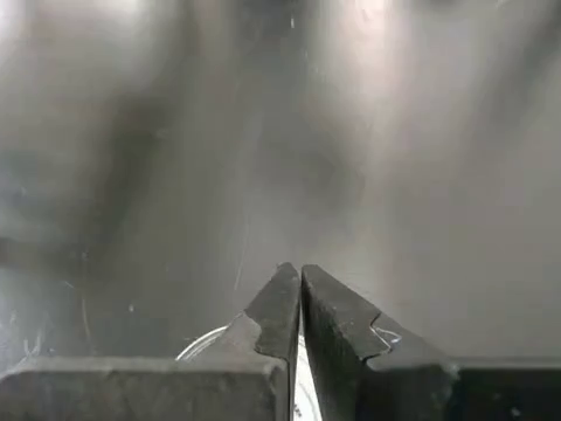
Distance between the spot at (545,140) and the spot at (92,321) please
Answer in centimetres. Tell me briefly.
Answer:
The Euclidean distance from the spot at (545,140) to the spot at (92,321) measures 29.2 cm.
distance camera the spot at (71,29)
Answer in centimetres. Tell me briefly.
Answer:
Seen from the camera, the spot at (71,29) lies at a depth of 30.8 cm.
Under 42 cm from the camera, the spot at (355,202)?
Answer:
yes
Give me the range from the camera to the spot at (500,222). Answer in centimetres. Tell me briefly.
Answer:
The camera sees the spot at (500,222) at a depth of 22.0 cm.
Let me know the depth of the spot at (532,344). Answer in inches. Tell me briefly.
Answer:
The distance between the lens and the spot at (532,344) is 7.5 in.
